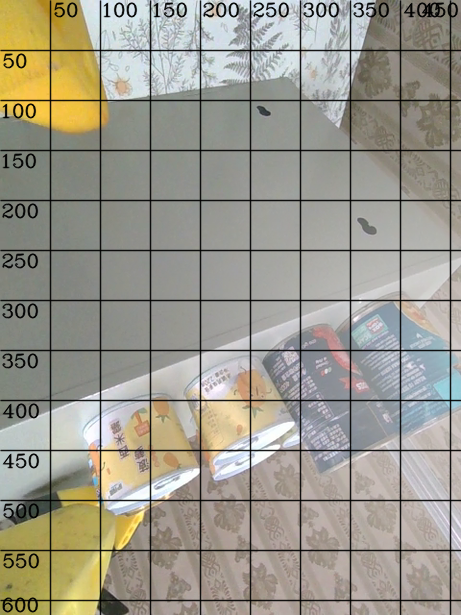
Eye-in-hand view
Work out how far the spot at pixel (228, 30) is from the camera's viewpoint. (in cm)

It's 43.5 cm away.

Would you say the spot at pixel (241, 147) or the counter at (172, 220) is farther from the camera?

It's the spot at pixel (241, 147).

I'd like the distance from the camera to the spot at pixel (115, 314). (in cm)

Depth: 28.1 cm.

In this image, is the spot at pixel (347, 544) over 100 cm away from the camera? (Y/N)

N

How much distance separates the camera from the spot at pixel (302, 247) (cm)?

It's about 33.8 cm away.

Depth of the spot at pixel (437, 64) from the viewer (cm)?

Approximately 46.1 cm.

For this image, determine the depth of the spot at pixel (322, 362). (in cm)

Maybe 30.4 cm.

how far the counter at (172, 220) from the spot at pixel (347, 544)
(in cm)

They're about 73.1 cm apart.

